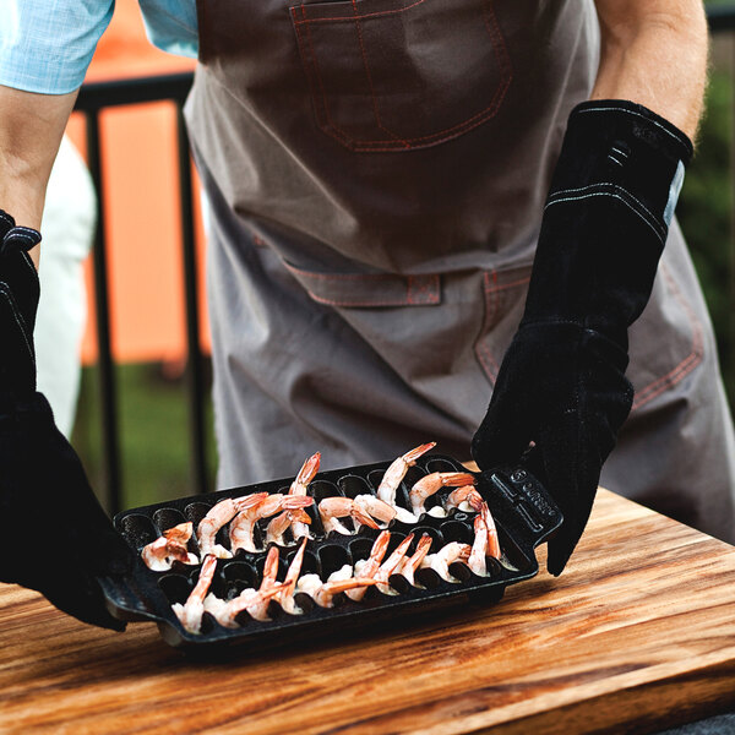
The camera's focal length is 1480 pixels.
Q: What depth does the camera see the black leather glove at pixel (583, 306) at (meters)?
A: 1.089 m
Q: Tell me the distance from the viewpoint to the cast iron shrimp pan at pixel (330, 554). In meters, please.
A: 1.046 m
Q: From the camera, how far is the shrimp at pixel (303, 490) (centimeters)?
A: 109.7 cm
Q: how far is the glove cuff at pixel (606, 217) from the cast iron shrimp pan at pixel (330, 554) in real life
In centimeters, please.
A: 32.0 cm
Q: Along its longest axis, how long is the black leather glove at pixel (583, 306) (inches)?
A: 13.8 in
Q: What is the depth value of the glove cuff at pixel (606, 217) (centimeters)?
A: 109.3 cm
